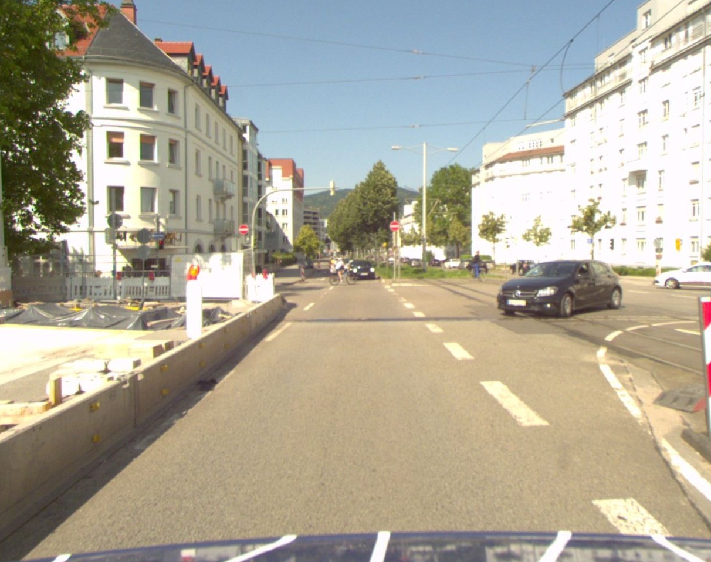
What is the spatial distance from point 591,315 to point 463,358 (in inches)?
279

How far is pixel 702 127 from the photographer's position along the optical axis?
37986 mm

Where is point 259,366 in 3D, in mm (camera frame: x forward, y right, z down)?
(8699, -1497, 1357)

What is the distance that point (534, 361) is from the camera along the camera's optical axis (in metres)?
8.33

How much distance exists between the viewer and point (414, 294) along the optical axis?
23.3 m

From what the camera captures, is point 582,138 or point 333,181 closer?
point 333,181

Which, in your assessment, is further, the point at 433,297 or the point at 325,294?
the point at 325,294

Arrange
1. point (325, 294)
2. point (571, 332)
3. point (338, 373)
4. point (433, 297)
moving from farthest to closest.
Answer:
point (325, 294)
point (433, 297)
point (571, 332)
point (338, 373)

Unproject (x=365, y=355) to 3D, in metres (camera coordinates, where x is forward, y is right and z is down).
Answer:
(9.22, 0.21, 1.28)

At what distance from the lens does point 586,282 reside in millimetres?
13429

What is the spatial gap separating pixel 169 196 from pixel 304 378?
31.8 m

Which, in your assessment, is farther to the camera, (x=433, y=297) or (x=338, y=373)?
(x=433, y=297)

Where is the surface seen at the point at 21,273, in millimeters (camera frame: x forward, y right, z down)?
(21504, -12834, -313)

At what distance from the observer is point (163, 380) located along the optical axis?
5868mm

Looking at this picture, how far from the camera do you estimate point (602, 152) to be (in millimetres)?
52405

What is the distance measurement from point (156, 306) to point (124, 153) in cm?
2320

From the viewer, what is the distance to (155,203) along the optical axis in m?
39.6

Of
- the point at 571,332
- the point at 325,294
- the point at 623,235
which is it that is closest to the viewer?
the point at 571,332

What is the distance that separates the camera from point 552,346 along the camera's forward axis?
372 inches

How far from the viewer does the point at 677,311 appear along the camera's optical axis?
1478 centimetres

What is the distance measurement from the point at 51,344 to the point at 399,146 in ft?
137

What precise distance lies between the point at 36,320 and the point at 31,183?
7692 millimetres

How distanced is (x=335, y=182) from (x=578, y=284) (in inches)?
880
